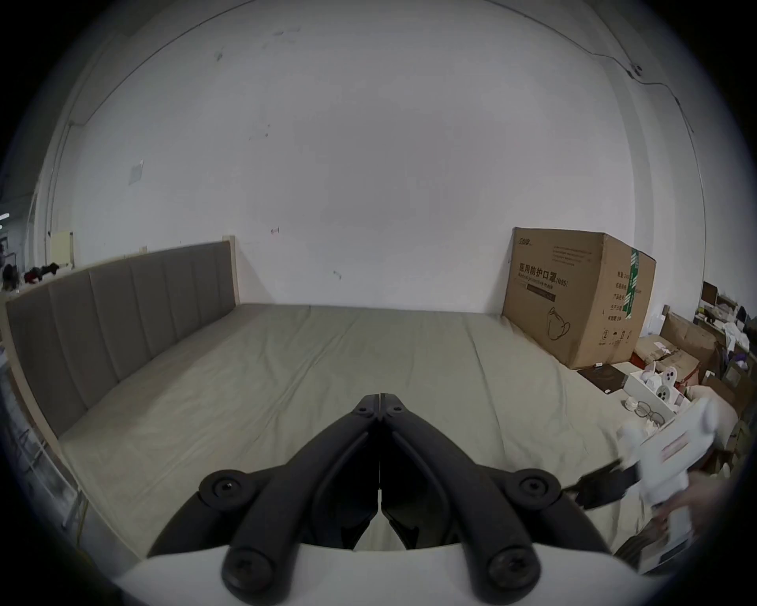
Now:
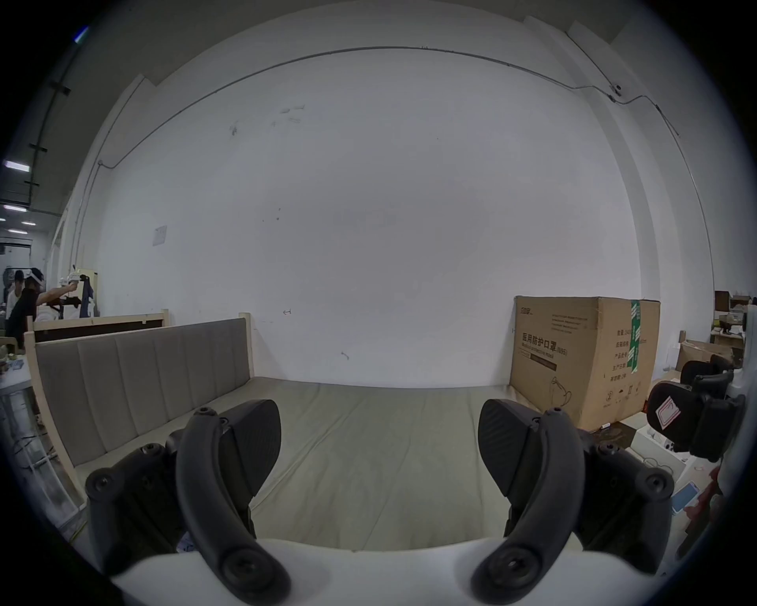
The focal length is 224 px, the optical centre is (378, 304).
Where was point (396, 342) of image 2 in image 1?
[391, 261]
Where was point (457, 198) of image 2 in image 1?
[462, 122]
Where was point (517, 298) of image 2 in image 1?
[515, 230]
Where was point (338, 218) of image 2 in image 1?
[333, 132]
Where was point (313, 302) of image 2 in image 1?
[304, 219]
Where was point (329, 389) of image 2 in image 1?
[321, 310]
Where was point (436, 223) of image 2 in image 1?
[439, 143]
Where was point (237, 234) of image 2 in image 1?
[221, 154]
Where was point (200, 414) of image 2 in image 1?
on the gripper
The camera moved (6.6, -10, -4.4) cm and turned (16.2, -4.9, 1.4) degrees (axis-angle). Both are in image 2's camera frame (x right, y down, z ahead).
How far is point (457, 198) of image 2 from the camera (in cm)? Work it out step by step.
In image 1: (462, 122)
Lens distortion: too large to triangulate
Depth: about 110.9 cm
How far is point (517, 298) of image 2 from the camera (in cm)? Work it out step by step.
In image 1: (515, 230)
Lens distortion: too large to triangulate
Depth: about 108.2 cm
